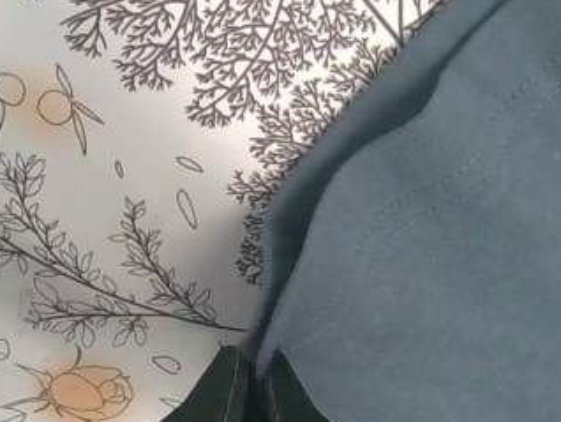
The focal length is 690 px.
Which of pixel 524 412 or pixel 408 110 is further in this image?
pixel 524 412

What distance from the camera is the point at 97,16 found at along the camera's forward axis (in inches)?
5.17

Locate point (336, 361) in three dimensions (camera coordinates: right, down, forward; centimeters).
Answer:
(1.3, 3.6, 16.3)

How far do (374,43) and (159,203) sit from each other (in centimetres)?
5.4

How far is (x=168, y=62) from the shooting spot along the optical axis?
0.14 m

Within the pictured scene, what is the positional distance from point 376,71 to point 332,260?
4.1cm

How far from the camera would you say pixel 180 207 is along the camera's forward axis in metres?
0.15

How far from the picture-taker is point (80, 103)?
13.6 centimetres

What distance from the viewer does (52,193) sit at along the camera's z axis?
14.1 cm

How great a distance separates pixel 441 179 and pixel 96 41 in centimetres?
7.7

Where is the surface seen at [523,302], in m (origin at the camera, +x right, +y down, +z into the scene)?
(0.057, 0.022, 0.162)

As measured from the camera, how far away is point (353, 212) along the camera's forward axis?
6.02 inches

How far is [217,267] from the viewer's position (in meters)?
0.15

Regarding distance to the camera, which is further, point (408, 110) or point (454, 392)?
point (454, 392)

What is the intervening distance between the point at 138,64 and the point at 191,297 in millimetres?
51

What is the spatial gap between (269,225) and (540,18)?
6.8cm

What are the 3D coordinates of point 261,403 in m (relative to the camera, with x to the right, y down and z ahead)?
(-0.003, 0.030, 0.107)

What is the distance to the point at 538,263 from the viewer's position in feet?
0.52

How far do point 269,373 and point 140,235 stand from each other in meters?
0.04

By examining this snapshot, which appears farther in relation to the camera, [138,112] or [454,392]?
[454,392]

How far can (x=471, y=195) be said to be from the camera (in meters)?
0.15
